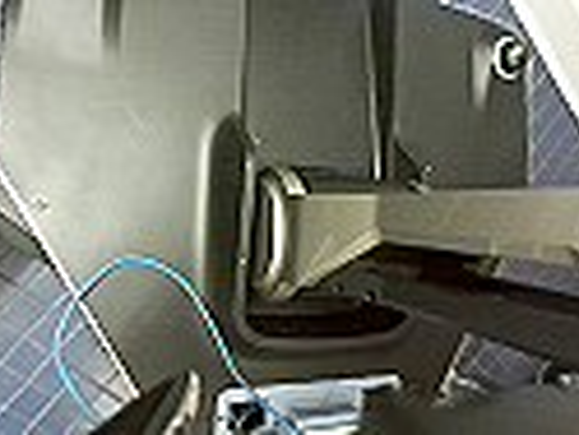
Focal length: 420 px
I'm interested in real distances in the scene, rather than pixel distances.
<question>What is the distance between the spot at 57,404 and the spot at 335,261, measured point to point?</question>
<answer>~61.7 centimetres</answer>
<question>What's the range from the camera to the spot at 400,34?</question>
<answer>~51.0 centimetres</answer>
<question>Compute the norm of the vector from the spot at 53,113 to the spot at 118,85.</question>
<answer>~6.4 centimetres</answer>
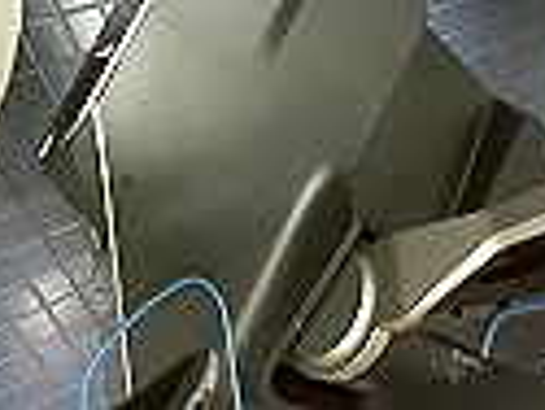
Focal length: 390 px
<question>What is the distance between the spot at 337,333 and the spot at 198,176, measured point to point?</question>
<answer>~17.0 centimetres</answer>
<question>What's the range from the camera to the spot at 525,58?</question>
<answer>~82.1 centimetres</answer>
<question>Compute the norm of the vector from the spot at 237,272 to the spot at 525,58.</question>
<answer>~81.9 centimetres</answer>
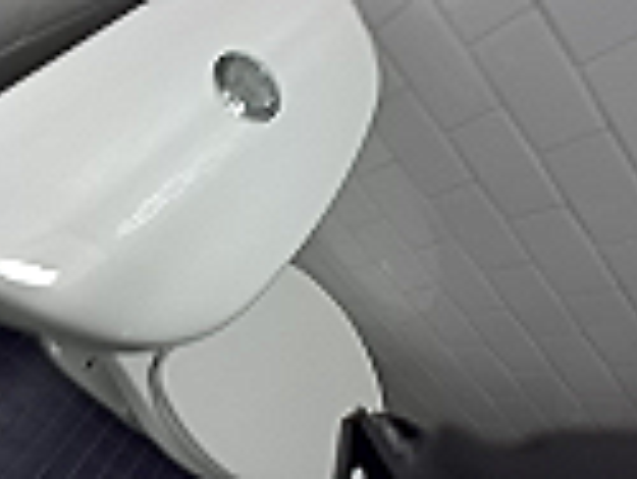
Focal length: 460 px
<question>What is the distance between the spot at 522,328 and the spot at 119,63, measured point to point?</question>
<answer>~69.7 centimetres</answer>
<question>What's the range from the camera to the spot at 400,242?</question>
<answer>~74.7 centimetres</answer>
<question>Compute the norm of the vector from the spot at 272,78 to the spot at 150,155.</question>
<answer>~13.2 centimetres</answer>
